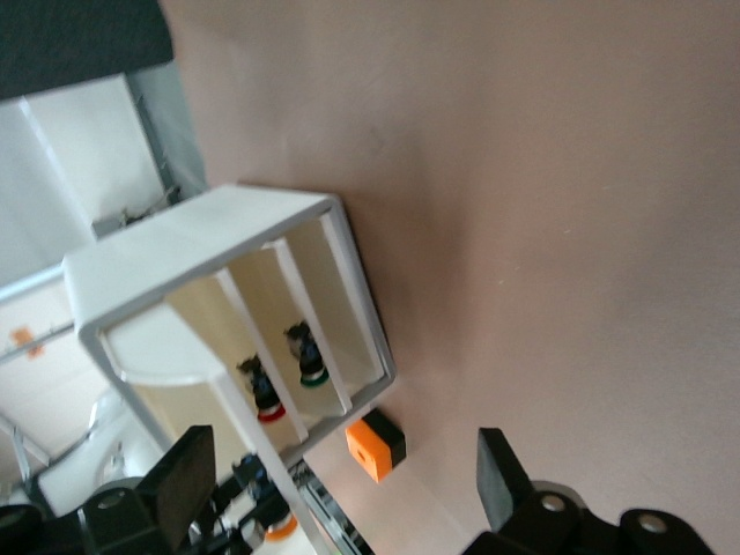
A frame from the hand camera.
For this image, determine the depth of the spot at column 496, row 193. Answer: 335 millimetres.
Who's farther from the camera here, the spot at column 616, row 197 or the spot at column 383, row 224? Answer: The spot at column 383, row 224.
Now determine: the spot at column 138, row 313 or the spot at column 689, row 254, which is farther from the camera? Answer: The spot at column 138, row 313.
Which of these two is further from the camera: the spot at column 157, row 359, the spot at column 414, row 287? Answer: The spot at column 414, row 287.
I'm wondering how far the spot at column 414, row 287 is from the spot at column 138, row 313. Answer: 272 millimetres.
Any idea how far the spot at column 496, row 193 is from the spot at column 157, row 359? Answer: 281 millimetres.
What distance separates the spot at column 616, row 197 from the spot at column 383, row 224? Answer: 251 millimetres.
